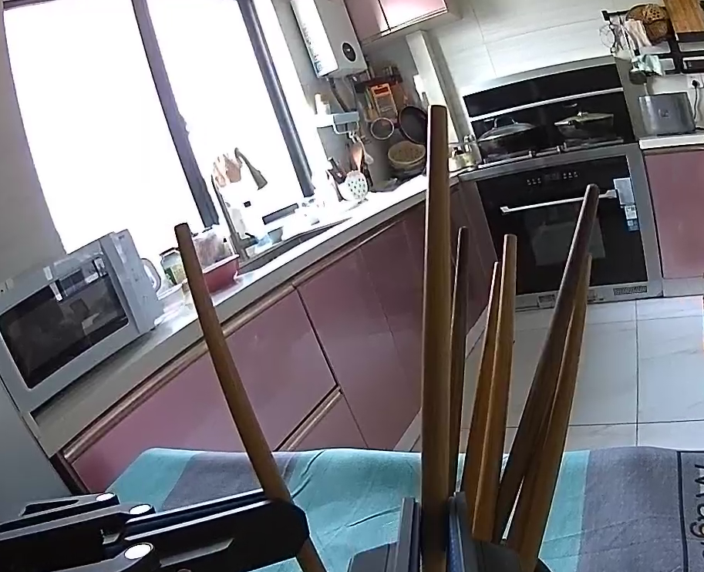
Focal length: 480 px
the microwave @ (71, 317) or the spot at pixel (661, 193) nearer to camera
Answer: microwave @ (71, 317)
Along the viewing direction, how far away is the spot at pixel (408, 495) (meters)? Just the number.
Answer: 0.3
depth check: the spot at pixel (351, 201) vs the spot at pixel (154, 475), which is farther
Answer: spot at pixel (351, 201)
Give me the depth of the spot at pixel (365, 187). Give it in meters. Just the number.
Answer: 2.5
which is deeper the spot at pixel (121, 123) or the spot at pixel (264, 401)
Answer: spot at pixel (121, 123)
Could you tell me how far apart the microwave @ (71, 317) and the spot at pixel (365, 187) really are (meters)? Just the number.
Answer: 1.8
